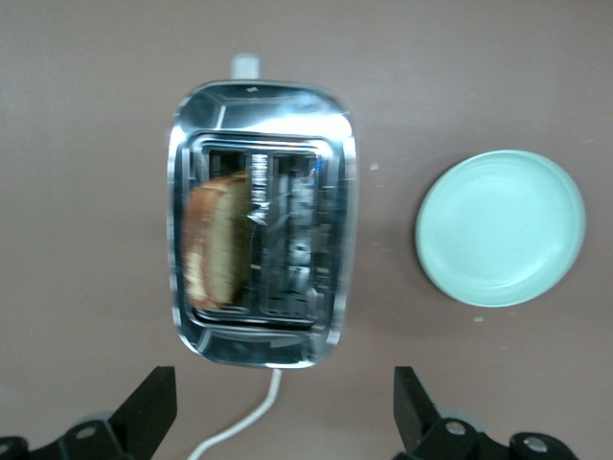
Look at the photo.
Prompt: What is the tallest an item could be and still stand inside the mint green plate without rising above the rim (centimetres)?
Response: Around 1.5 cm.

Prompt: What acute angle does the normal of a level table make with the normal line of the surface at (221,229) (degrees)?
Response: Around 78 degrees.

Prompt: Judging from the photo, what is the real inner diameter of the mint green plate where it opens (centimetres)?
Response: Around 18.8 cm.

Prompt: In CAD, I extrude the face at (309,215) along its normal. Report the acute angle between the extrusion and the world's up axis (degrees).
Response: Around 15 degrees.

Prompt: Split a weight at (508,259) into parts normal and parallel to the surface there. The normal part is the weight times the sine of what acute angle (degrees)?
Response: Around 88 degrees.

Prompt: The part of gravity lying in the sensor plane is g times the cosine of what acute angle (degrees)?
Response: Around 79 degrees.

